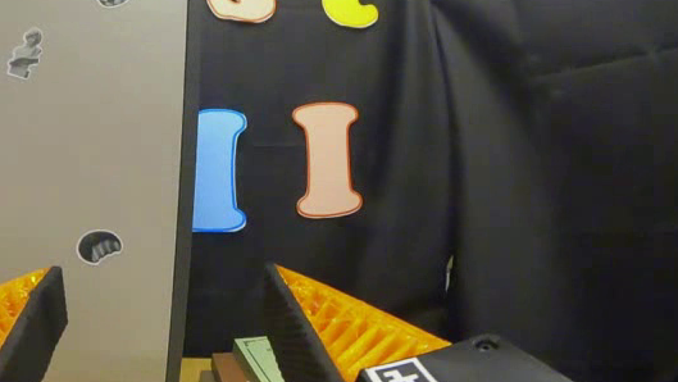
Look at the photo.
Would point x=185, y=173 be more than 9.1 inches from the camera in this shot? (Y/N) Y
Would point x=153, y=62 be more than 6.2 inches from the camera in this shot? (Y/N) Y
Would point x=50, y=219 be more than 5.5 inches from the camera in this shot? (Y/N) Y
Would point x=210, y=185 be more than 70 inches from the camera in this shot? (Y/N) N
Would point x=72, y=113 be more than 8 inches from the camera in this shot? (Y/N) Y
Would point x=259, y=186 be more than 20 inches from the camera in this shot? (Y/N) Y
